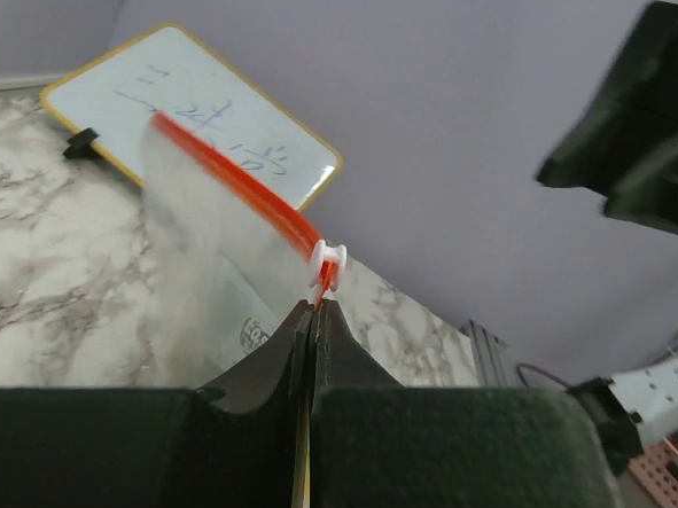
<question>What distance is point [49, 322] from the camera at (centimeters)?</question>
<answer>About 32.6 cm.</answer>
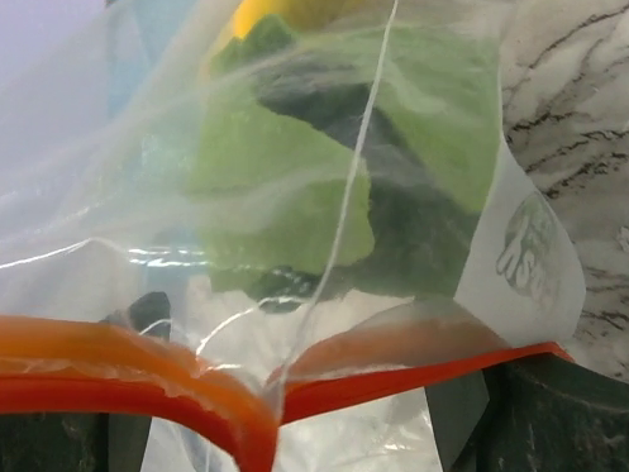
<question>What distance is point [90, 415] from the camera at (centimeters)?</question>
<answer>About 9.5 cm.</answer>
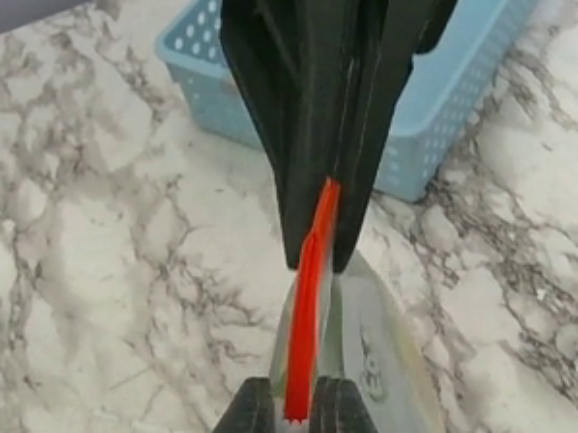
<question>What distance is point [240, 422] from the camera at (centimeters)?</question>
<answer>About 11.3 cm.</answer>
